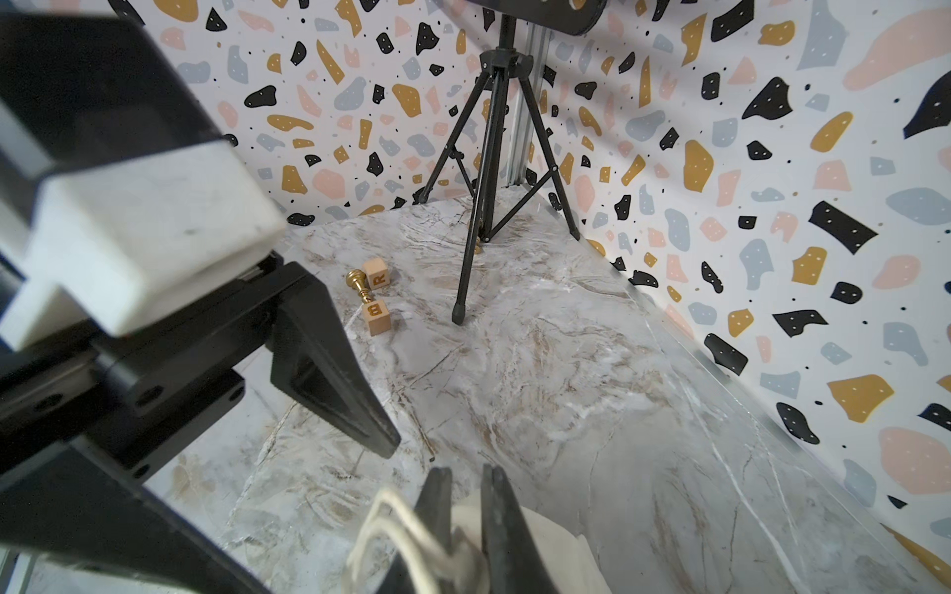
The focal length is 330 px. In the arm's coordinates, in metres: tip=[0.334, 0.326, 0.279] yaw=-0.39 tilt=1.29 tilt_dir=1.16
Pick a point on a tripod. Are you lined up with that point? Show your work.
Tripod: at (506, 65)
Spot straight below the gripper: below the picture
Error right in the picture ≈ 0.042 m
Error up in the picture ≈ 0.442 m
Picture right, in the arm's axes = (cos(yaw), sin(yaw)) = (cos(-0.39), sin(-0.39)) = (0.925, -0.380)
Picture up, in the arm's axes = (-sin(yaw), cos(yaw)) = (0.380, 0.925)
Move = error right × picture right + error up × picture up = 0.042 × (0.925, -0.380) + 0.442 × (0.380, 0.925) = (0.207, 0.393) m
New position = tip + move = (0.334, 0.326) + (0.207, 0.393) = (0.541, 0.719) m
Distance to move = √(0.207² + 0.393²) = 0.444 m
Lined up (within 0.02 m)? 0.444 ≥ 0.02, so no
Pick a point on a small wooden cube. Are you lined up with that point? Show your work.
Small wooden cube: at (374, 310)
Spot straight below the gripper: below the picture
Error right in the picture ≈ -0.110 m
Error up in the picture ≈ 0.274 m
Picture right, in the arm's axes = (cos(yaw), sin(yaw)) = (cos(-0.39), sin(-0.39)) = (0.925, -0.380)
Picture up, in the arm's axes = (-sin(yaw), cos(yaw)) = (0.380, 0.925)
Move = error right × picture right + error up × picture up = -0.110 × (0.925, -0.380) + 0.274 × (0.380, 0.925) = (0.002, 0.295) m
New position = tip + move = (0.334, 0.326) + (0.002, 0.295) = (0.336, 0.621) m
Distance to move = √(0.002² + 0.295²) = 0.295 m
Lined up (within 0.02 m)? 0.295 ≥ 0.02, so no
